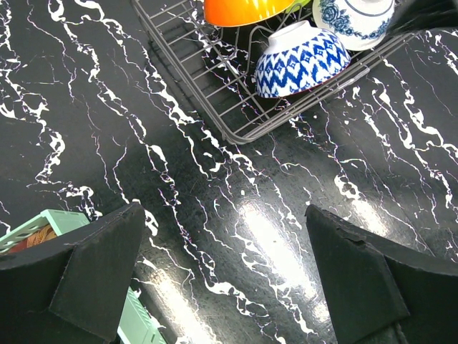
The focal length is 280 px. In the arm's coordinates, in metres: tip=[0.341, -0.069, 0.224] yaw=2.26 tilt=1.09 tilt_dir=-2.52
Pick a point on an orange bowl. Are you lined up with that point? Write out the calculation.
Orange bowl: pixel (226, 13)
Where the gripper would land if it went straight down: (207, 226)
Gap right in the picture ≈ 0.011 m
Gap up in the picture ≈ 0.243 m
Picture right, in the arm's axes = (cos(yaw), sin(yaw)) = (cos(2.26), sin(2.26)) = (-0.636, 0.772)
Picture up, in the arm's axes = (-sin(yaw), cos(yaw)) = (-0.772, -0.636)
Move = gap right · picture right + gap up · picture up = 0.011 · (-0.636, 0.772) + 0.243 · (-0.772, -0.636) = (-0.195, -0.146) m
New position = tip + move = (0.341, -0.069) + (-0.195, -0.146) = (0.146, -0.215) m
Length of the move = √((-0.195)² + (-0.146)²) = 0.244 m
Lined up (within 0.02 m)? 0.244 ≥ 0.02, so no
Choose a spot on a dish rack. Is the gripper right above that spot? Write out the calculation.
Dish rack: pixel (210, 57)
Where the gripper would land if it went straight down: (207, 226)
Gap right in the picture ≈ -0.002 m
Gap up in the picture ≈ 0.238 m
Picture right, in the arm's axes = (cos(yaw), sin(yaw)) = (cos(2.26), sin(2.26)) = (-0.636, 0.772)
Picture up, in the arm's axes = (-sin(yaw), cos(yaw)) = (-0.772, -0.636)
Move = gap right · picture right + gap up · picture up = -0.002 · (-0.636, 0.772) + 0.238 · (-0.772, -0.636) = (-0.182, -0.153) m
New position = tip + move = (0.341, -0.069) + (-0.182, -0.153) = (0.159, -0.222) m
Length of the move = √((-0.182)² + (-0.153)²) = 0.238 m
Lined up (within 0.02 m)? 0.238 ≥ 0.02, so no
